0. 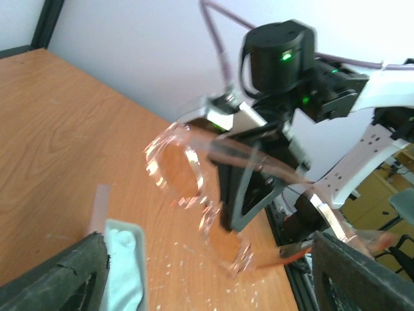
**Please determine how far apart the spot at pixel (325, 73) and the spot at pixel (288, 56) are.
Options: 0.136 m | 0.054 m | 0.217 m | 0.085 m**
0.085 m

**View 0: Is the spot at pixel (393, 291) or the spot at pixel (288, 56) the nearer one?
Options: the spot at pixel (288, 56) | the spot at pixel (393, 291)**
the spot at pixel (393, 291)

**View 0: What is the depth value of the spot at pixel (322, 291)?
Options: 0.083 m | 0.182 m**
0.083 m

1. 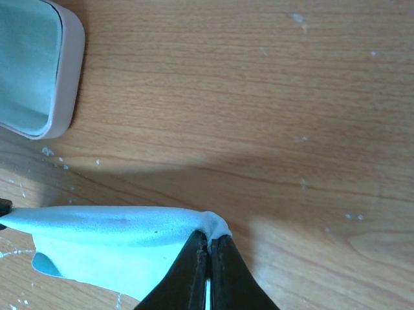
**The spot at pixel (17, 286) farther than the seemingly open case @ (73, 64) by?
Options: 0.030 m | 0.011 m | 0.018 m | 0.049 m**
0.049 m

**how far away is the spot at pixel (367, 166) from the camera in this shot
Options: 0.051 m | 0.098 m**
0.098 m

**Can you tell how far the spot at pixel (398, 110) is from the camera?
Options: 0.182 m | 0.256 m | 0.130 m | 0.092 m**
0.092 m

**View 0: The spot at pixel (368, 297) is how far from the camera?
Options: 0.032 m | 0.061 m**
0.061 m

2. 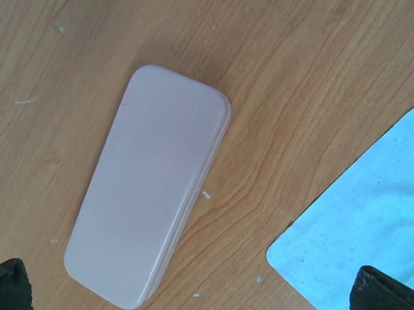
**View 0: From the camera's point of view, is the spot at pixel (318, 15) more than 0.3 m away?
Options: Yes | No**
Yes

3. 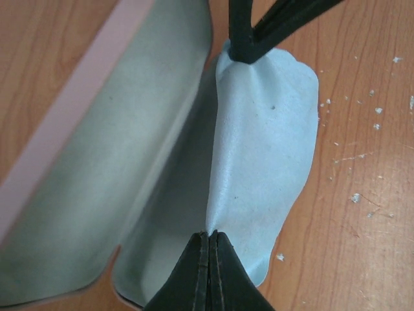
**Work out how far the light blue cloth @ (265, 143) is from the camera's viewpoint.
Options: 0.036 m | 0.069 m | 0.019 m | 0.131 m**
0.131 m

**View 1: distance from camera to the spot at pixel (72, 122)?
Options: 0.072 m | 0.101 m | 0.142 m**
0.142 m

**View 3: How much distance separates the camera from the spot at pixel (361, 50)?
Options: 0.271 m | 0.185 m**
0.185 m

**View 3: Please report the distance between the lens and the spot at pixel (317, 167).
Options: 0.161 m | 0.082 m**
0.161 m

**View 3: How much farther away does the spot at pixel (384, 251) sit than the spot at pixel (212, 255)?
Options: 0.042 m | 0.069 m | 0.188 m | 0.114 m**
0.069 m

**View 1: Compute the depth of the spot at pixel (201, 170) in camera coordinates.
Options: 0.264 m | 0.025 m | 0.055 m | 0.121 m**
0.121 m

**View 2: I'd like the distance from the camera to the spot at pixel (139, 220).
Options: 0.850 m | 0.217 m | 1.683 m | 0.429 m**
0.217 m

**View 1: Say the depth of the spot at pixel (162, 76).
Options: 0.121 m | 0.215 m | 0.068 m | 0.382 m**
0.121 m

